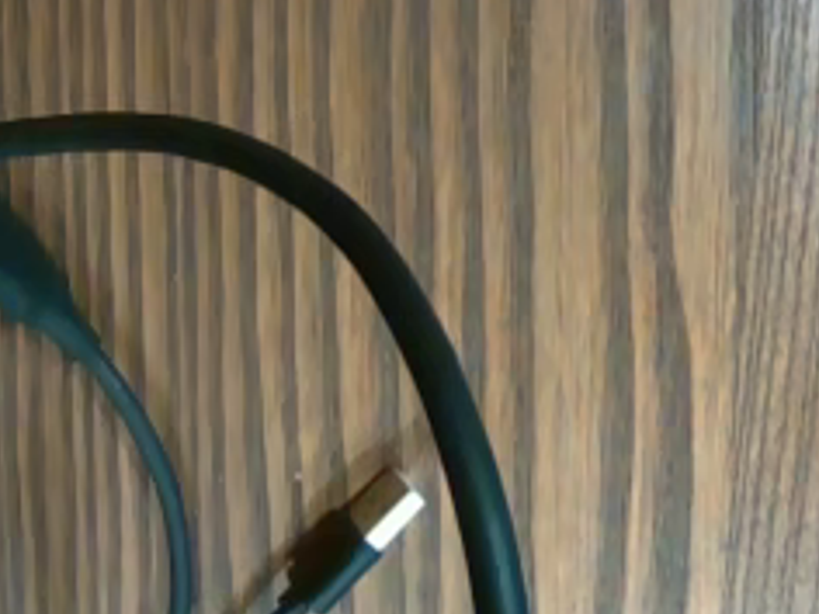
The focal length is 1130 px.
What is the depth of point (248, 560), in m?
0.217
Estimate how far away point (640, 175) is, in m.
0.214
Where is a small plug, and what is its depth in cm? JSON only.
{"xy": [345, 546], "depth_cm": 21.4}
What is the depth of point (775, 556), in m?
0.227
